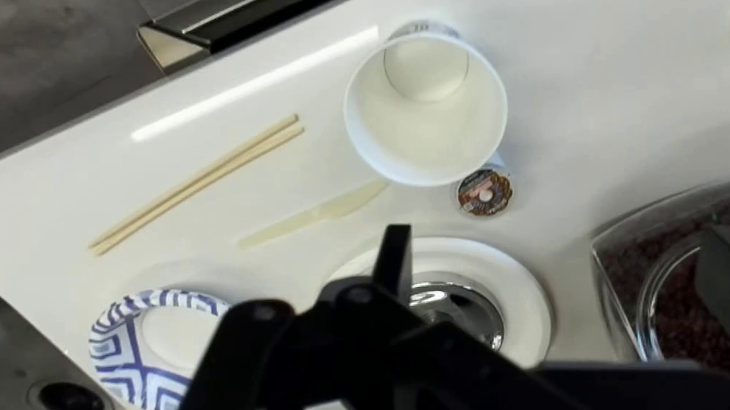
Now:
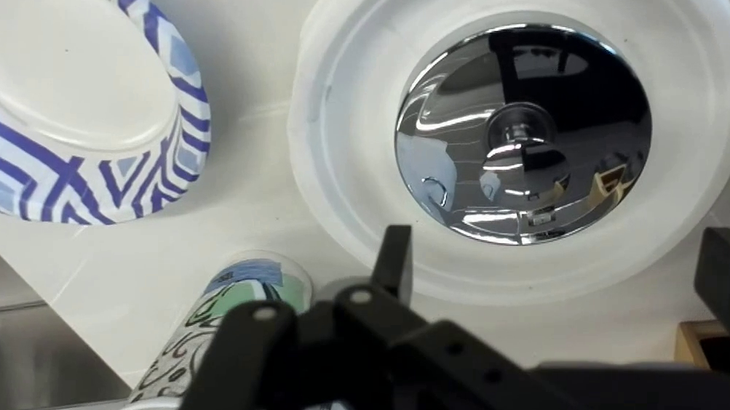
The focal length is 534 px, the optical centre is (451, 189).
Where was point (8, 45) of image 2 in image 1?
[166, 334]
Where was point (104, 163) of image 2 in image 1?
hidden
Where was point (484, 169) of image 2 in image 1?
hidden
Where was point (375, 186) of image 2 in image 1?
hidden
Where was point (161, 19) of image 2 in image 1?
hidden
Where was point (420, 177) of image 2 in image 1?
hidden
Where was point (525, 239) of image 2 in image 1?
hidden
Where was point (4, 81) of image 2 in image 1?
[163, 350]
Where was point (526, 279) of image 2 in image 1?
hidden
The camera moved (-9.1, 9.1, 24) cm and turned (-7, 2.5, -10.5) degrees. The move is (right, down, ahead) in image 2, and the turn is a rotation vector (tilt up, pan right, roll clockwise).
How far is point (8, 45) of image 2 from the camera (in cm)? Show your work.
Match in image 1: (166, 334)
Lens distortion: small
With the camera's turn undone = (166, 334) rotated by (7, -2.5, 10.5) degrees = (125, 213)
Disparity in y = 213 - 45 = 168 px
Pixels from centre = 213 - 189 = 24 px
Depth = (focal length * move down - pixels from centre * move ahead) / disparity = (534 * 9.1 - 24 * 24) / 168 = (4859.4 - 576) / 168 = 4283.4 / 168 = 25.5 cm
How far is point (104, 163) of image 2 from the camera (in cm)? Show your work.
Match in image 1: hidden, so can't triangulate
Depth by eye ≈ 28.3 cm
